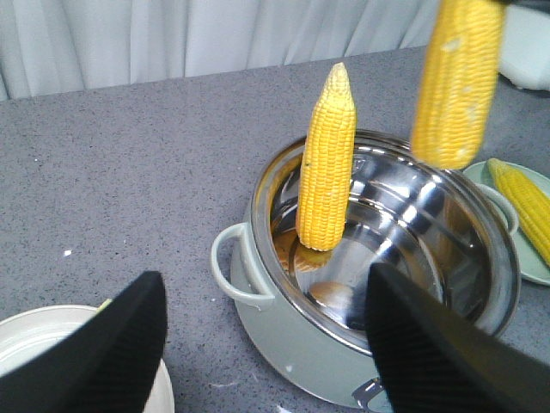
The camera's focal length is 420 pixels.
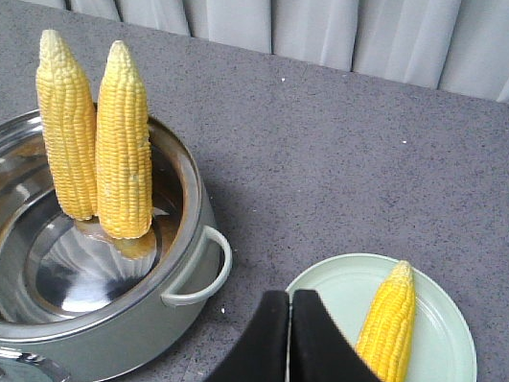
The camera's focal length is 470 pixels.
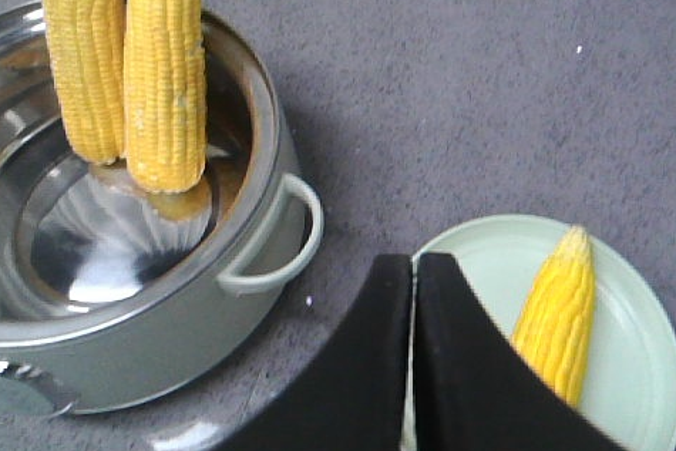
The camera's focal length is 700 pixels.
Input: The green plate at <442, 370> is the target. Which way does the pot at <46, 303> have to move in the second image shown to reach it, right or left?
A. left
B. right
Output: B
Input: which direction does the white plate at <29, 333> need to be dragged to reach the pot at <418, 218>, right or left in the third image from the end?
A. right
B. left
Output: A
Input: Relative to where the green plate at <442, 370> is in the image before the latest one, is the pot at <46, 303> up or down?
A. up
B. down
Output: A
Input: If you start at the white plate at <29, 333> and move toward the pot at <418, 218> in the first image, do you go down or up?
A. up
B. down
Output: A
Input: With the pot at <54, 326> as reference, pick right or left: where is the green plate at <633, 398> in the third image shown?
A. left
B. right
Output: B
